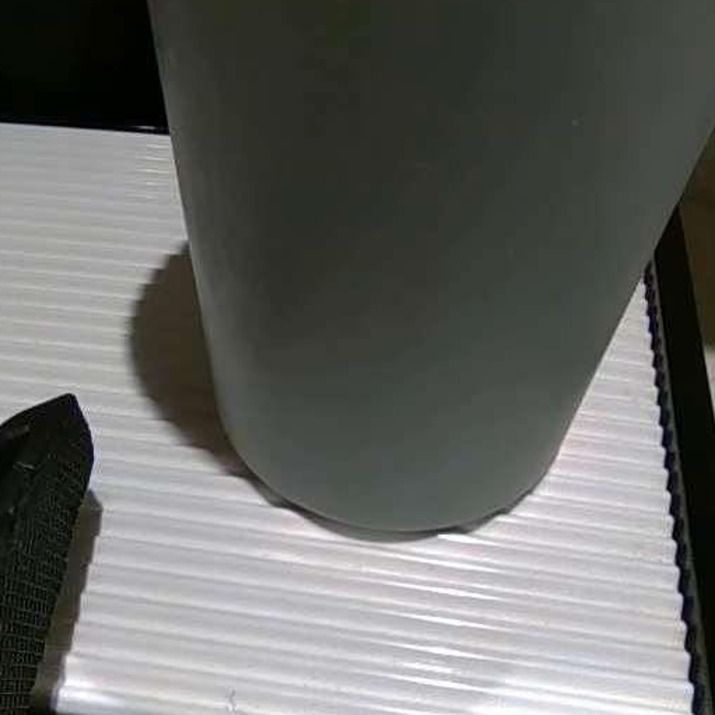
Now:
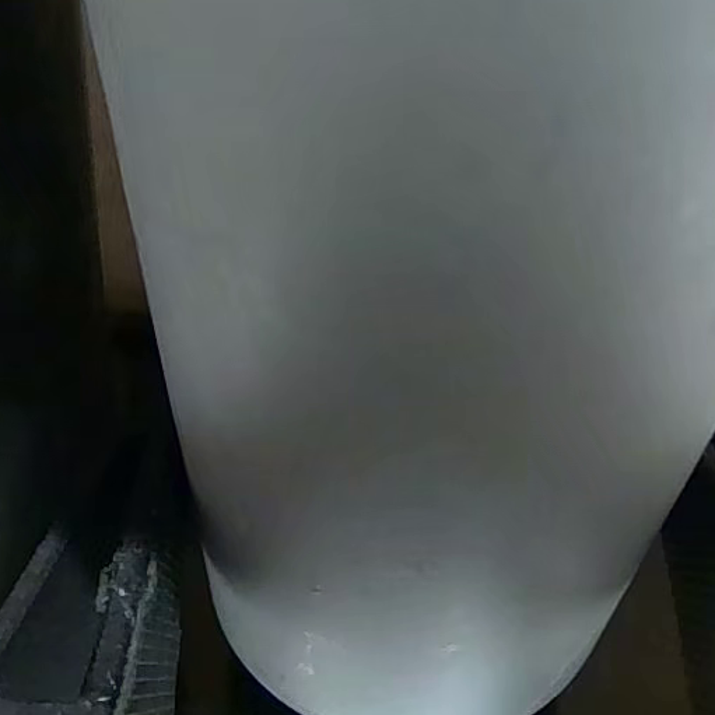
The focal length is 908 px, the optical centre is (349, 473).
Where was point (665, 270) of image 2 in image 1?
out of view
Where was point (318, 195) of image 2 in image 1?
out of view
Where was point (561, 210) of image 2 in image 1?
out of view
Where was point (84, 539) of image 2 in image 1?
on the gripper
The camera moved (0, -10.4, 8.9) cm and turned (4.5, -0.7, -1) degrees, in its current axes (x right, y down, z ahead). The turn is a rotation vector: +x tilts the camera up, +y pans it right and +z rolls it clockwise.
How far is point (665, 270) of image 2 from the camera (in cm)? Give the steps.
Same point in image 1: out of view, so can't triangulate
Depth: about 6.7 cm
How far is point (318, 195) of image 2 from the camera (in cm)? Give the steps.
Same point in image 1: out of view, so can't triangulate
Depth: about 6.4 cm
